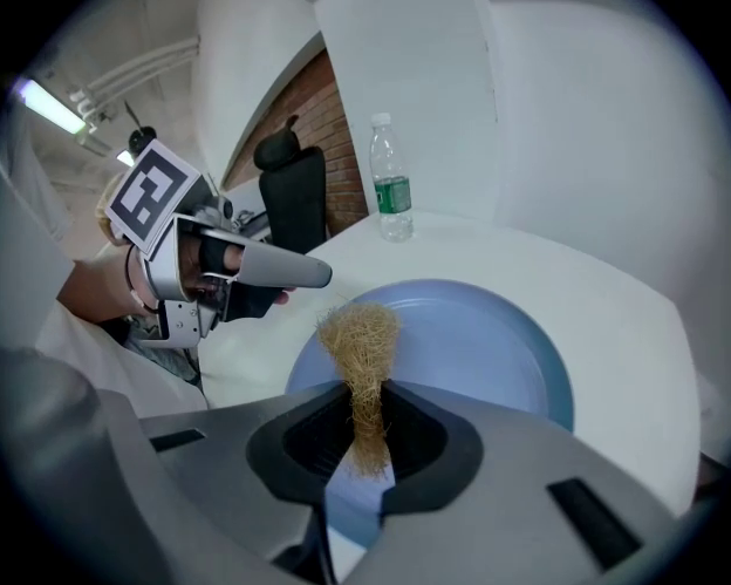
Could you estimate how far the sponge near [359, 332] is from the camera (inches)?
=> 4in
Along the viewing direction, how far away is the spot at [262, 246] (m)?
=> 0.12m
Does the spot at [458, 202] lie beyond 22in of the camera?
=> no
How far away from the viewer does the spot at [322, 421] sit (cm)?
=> 7cm
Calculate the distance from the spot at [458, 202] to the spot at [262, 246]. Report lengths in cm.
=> 43cm
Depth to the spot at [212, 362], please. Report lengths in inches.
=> 9in
